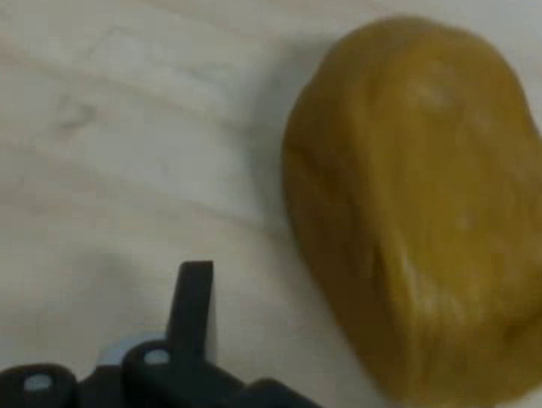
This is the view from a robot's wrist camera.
Which is nearest the camera out of point [229, 384] and point [135, 140]? Reply in plain English.
Answer:
It looks like point [229, 384] is nearer.
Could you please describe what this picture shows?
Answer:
A lumpy, yellow-brown object that looks like a potato rests on a pale wood-grain surface, with part of a black gripper visible at the bottom left.
What distance is the brown potato at pixel [431, 231] from the camera at? No need to be exact. Reply in plain English.
Answer:
Estimated at 19 centimeters.
closer one? point [60, 150] / point [520, 65]
Reply in plain English.
Answer:
That would be point [60, 150].
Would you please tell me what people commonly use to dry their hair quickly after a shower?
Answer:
A hair dryer
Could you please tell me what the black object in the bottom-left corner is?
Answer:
Part of a gripper
